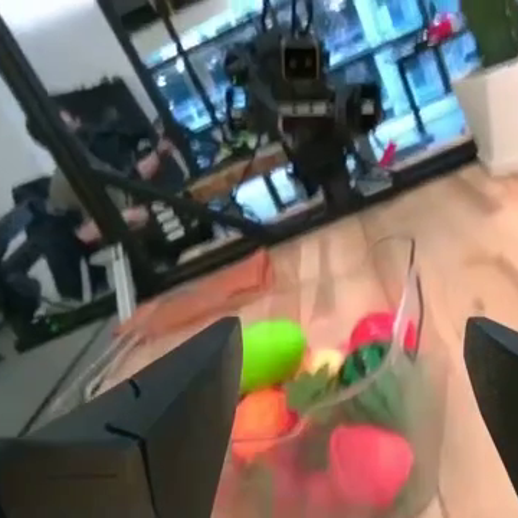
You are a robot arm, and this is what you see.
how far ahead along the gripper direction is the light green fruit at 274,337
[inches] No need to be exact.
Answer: For the fingertips to be even with the light green fruit at 274,337, the arm must advance 8 inches.
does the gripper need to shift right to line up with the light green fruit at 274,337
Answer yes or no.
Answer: no
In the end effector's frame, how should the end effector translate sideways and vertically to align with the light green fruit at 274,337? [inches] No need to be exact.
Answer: In the gripper frame, pointing the fingers straight at the light green fruit at 274,337 calls for a shift of 2 inches left and 5 inches down.
